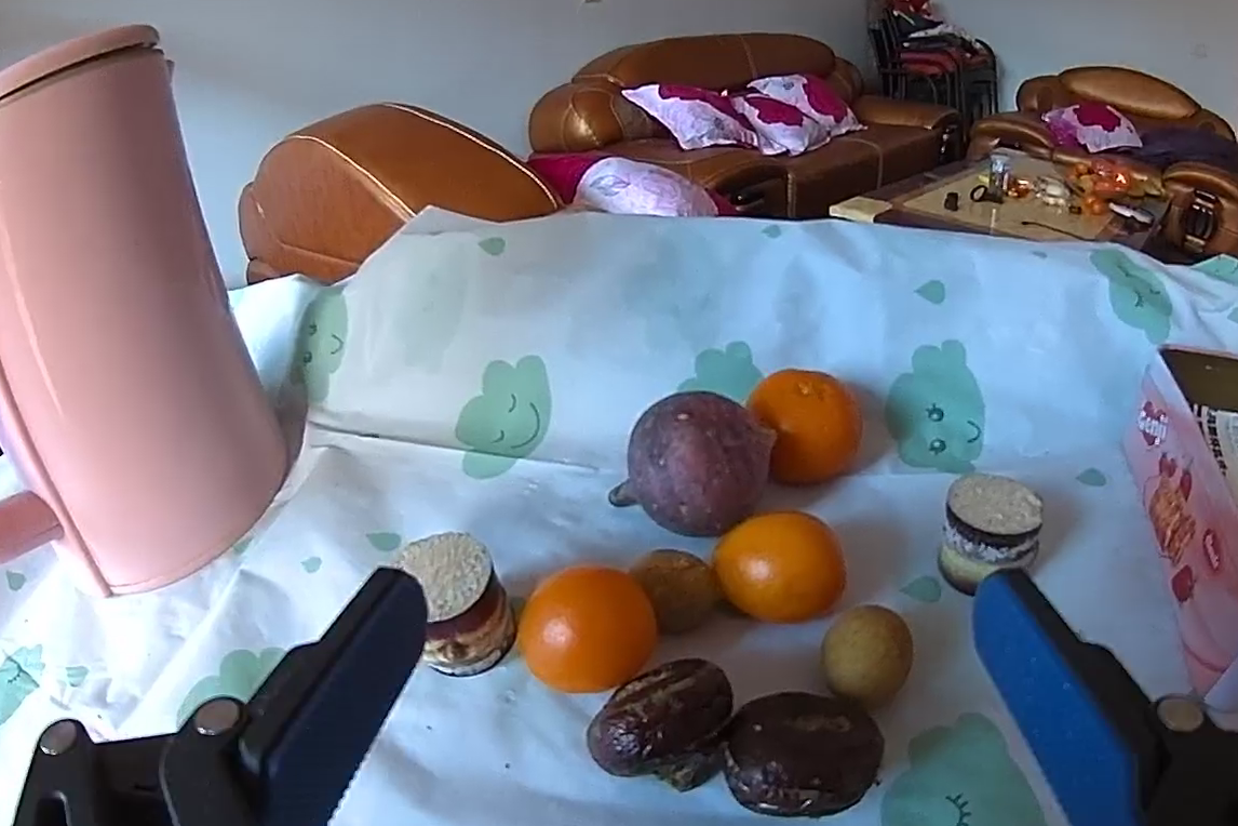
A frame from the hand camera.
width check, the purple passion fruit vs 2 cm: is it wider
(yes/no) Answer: Yes
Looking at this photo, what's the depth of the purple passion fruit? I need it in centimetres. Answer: The range from the camera to the purple passion fruit is 20.8 cm.
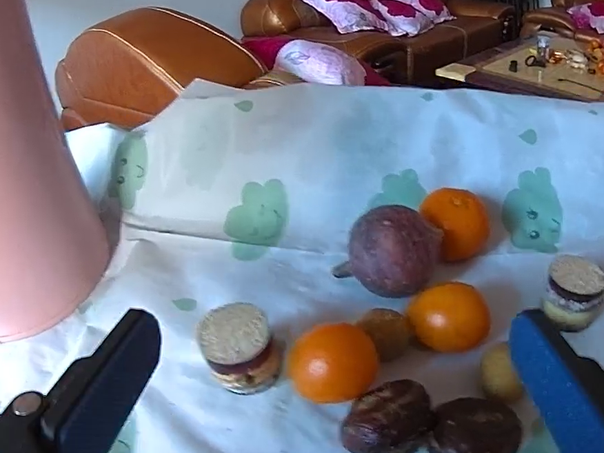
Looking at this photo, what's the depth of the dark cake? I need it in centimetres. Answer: The range from the camera to the dark cake is 13.3 cm.
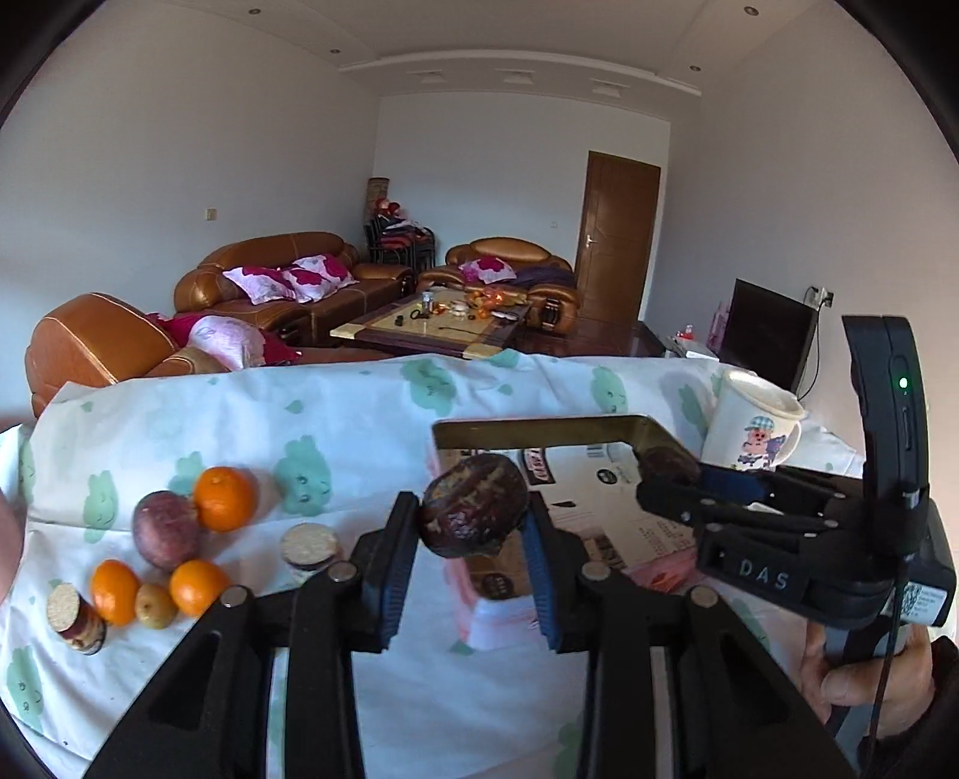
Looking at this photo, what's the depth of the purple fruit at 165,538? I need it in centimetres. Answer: The range from the camera to the purple fruit at 165,538 is 14.6 cm.
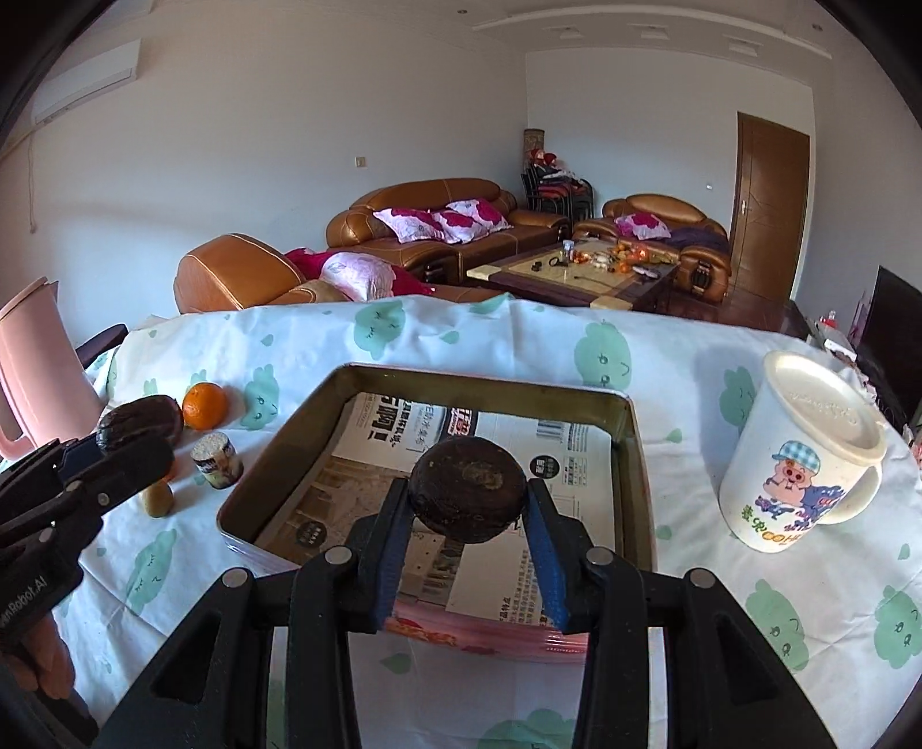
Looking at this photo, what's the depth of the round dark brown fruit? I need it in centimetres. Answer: The range from the camera to the round dark brown fruit is 10.5 cm.
